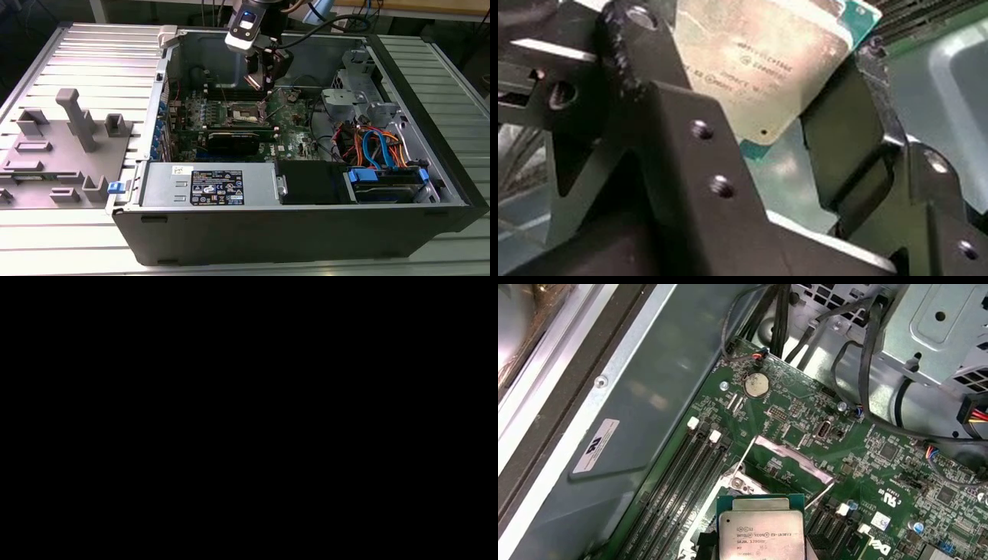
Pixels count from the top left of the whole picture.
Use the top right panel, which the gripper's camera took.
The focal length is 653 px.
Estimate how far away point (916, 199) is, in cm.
10.9
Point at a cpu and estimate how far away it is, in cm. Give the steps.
Location: (763, 43)
Opposite edges: (678, 1), (825, 83)
Size in pixels = sqrt((825 - 678)^2 + (83 - 1)^2) = 168 px
Real size ≈ 3.9 cm
Depth = focal length * real size / size in pixels = 653 * 3.9 / 168 = 15.2 cm
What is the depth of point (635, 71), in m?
0.10
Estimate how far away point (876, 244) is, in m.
0.11
